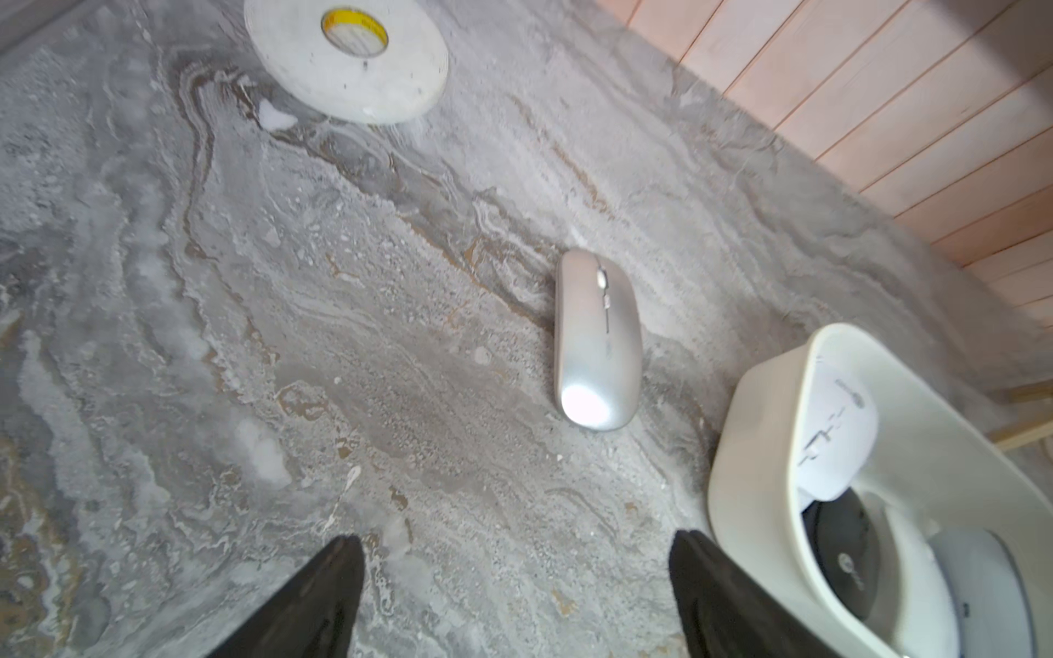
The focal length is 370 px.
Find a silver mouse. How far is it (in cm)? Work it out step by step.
Pixel: (598, 318)
Opposite edges: (597, 429), (600, 256)
Apparent size = sqrt((600 - 597)^2 + (429 - 256)^2) = 173 px
Actual size: about 10.3 cm
Distance = focal length * actual size / apparent size = 370 * 10.3 / 173 = 22.0 cm
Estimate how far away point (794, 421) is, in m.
0.181
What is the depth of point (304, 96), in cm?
22.2
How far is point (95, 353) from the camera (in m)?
0.155
